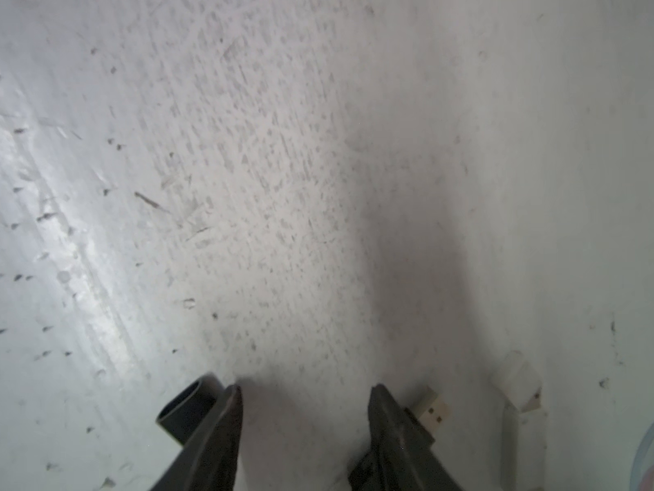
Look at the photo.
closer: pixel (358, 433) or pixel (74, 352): pixel (74, 352)
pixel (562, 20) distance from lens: 5.0 inches
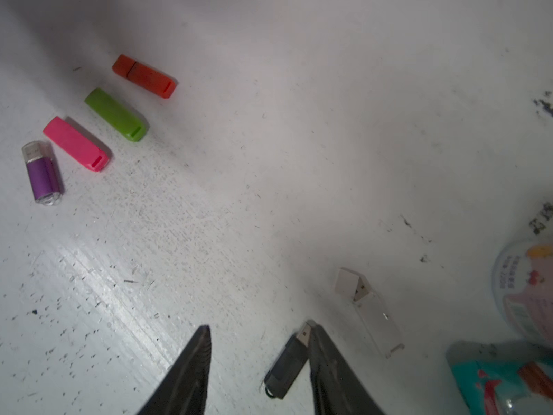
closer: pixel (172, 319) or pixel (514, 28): pixel (172, 319)
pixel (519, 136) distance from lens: 8.8 inches
